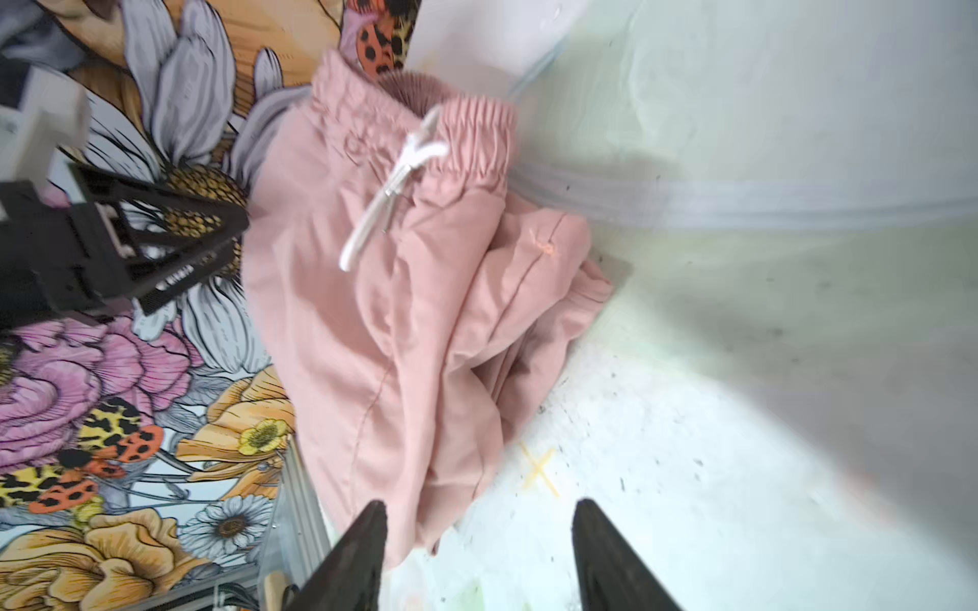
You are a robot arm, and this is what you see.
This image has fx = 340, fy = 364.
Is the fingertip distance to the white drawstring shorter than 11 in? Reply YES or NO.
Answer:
YES
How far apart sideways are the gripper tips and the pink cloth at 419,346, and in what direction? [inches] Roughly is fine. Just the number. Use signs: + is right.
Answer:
-1
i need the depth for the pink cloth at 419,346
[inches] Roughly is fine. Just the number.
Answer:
5
